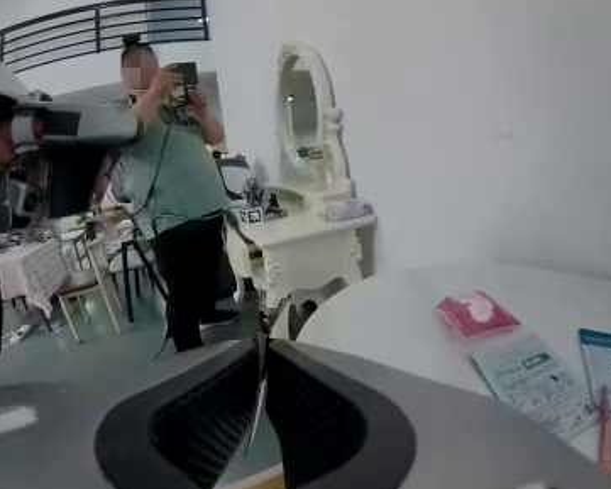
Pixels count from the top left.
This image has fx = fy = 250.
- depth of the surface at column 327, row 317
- 40.6cm
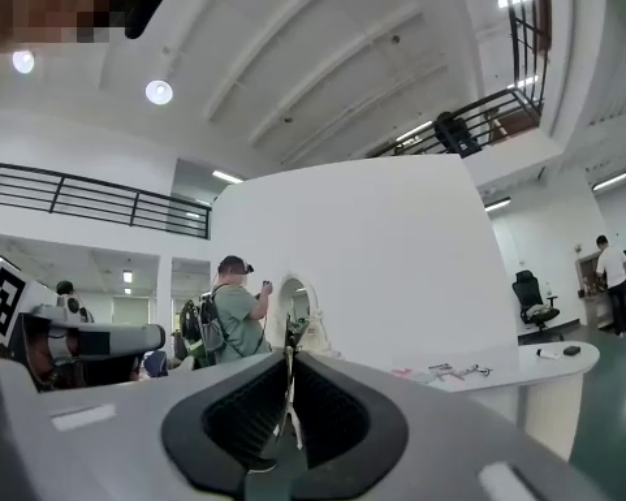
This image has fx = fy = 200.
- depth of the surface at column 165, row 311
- 265.3cm
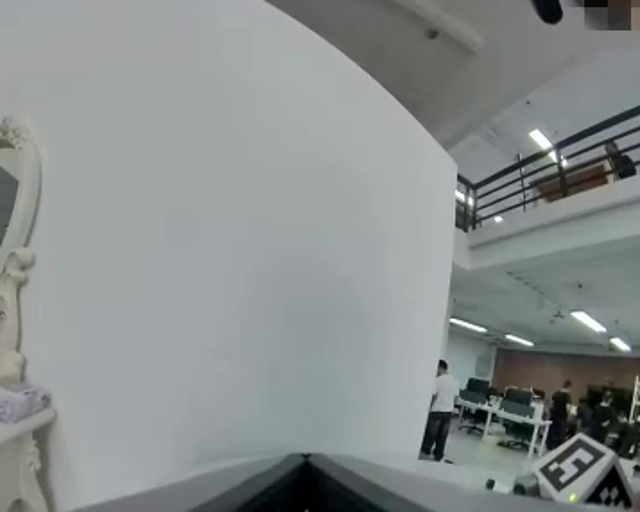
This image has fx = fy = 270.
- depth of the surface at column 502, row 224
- 276.7cm
